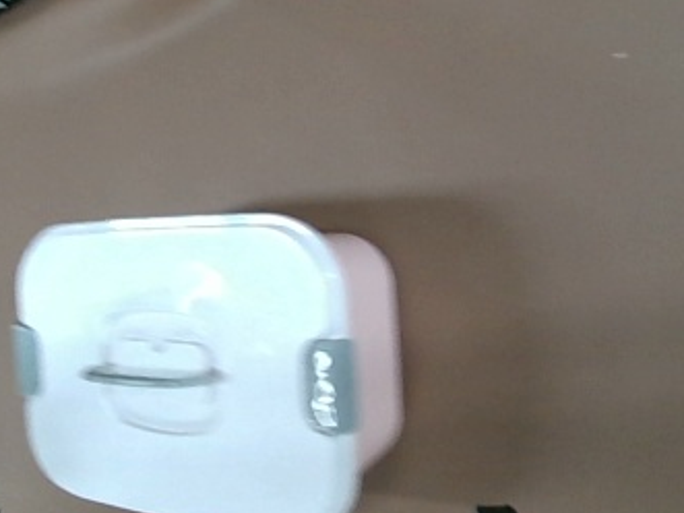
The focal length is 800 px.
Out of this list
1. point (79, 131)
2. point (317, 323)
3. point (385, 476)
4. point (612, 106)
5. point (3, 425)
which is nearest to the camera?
point (317, 323)

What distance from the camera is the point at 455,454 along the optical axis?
2.222ft

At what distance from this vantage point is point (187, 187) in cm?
79.1

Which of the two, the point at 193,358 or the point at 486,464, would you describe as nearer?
the point at 193,358

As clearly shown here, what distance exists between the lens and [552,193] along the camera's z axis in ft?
2.03

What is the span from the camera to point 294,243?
553 mm

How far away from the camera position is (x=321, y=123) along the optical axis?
709 millimetres

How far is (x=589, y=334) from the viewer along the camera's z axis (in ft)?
2.02

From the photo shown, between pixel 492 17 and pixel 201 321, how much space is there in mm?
326

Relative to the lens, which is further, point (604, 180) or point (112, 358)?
point (112, 358)

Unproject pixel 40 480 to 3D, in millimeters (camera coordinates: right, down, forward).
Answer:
(-363, 270, 946)

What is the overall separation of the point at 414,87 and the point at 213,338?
26.3cm

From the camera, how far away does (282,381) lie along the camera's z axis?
57.0 cm

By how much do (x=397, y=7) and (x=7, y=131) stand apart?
1.684 ft

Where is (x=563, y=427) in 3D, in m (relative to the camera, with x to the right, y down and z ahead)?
(0.170, 0.131, 0.631)

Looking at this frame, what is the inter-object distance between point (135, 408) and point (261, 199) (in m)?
0.22

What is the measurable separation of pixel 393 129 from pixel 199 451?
0.31 m

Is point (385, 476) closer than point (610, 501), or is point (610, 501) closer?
point (610, 501)

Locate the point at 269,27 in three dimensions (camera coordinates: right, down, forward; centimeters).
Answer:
(-6.7, -21.0, 72.6)

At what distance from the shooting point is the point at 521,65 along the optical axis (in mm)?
620

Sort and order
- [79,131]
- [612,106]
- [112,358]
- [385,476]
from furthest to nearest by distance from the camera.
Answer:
[79,131] → [385,476] → [112,358] → [612,106]

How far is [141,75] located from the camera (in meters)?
0.81

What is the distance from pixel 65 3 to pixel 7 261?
0.31 m
